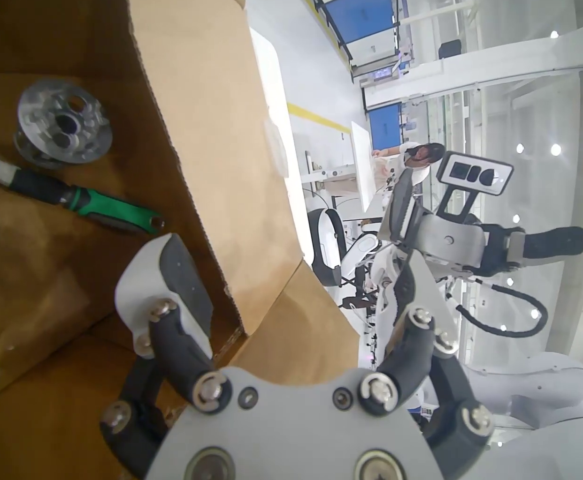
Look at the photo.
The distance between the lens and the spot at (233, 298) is 14 centimetres.
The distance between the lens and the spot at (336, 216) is 215 centimetres.
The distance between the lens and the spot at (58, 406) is 12 centimetres.
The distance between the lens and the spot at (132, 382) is 7 centimetres.
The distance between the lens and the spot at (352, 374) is 6 centimetres.
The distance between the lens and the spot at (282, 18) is 207 centimetres.
